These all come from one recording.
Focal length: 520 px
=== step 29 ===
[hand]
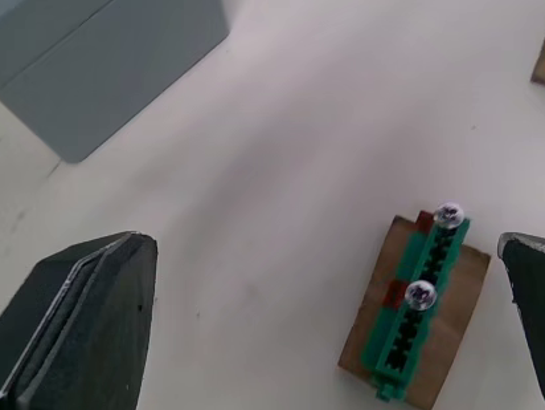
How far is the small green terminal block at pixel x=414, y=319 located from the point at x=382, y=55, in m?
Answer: ~0.085 metres
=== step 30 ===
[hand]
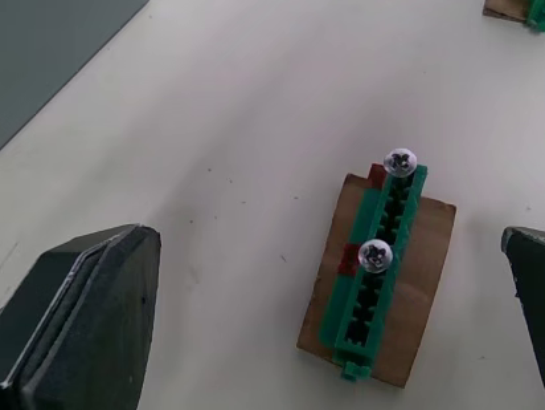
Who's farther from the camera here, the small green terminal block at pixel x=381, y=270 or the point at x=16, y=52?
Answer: The point at x=16, y=52
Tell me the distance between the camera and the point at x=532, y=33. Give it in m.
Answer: ~0.137 metres
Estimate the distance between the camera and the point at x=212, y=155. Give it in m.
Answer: ~0.137 metres
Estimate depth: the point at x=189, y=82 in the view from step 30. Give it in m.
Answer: ~0.146 metres
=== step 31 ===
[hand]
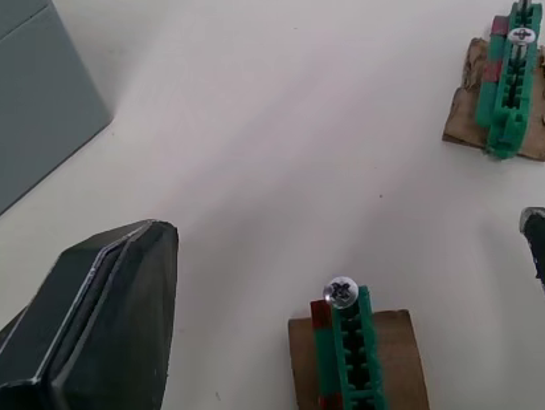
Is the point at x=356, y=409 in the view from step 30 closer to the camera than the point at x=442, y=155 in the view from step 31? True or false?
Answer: True
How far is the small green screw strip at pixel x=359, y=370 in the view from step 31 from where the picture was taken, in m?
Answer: ~0.101 metres
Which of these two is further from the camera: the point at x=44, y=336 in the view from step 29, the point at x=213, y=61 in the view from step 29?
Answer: The point at x=213, y=61 in the view from step 29
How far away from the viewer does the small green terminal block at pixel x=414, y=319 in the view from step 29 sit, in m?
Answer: ~0.126 metres
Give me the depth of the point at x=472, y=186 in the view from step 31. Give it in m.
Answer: ~0.131 metres
